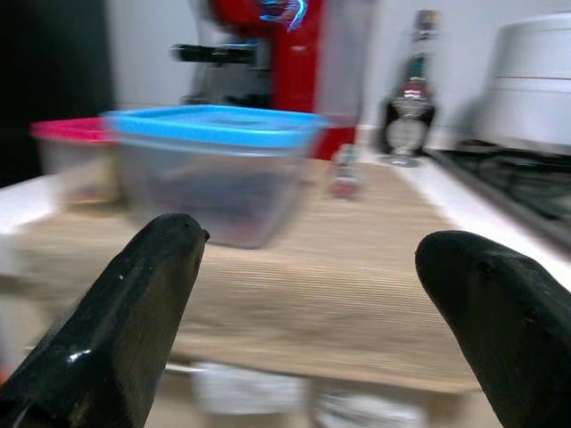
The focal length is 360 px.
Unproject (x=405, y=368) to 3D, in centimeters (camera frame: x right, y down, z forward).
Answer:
(8.0, 10.4, 23.2)

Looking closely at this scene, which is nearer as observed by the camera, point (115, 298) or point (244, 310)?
point (115, 298)

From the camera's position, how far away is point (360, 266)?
23.2cm

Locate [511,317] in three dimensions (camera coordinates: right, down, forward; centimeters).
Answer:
(4.2, 2.0, 6.6)

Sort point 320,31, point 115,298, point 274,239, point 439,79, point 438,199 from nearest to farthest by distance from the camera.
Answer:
point 115,298 → point 274,239 → point 438,199 → point 320,31 → point 439,79

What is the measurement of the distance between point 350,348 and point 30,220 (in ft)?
0.817

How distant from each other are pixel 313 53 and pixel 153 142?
35.3 centimetres

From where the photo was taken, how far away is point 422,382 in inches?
9.15

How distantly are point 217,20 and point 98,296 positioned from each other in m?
0.559

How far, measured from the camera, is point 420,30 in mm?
587

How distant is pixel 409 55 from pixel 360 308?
52.8 centimetres

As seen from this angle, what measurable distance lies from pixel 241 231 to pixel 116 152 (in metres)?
0.115

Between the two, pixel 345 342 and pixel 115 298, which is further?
pixel 345 342

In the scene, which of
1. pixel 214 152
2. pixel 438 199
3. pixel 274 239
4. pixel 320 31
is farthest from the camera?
pixel 320 31

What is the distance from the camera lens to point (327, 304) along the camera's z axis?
22.7 cm

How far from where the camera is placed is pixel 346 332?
0.756ft

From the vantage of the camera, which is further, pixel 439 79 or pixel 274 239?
pixel 439 79

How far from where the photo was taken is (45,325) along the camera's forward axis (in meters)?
0.293

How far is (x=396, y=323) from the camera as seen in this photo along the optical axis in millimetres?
224

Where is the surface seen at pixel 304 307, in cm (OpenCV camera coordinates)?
(1.4, 6.3, 23.0)

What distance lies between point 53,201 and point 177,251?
11.06 inches

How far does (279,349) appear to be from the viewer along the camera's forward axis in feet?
0.788

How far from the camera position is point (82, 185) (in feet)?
0.906
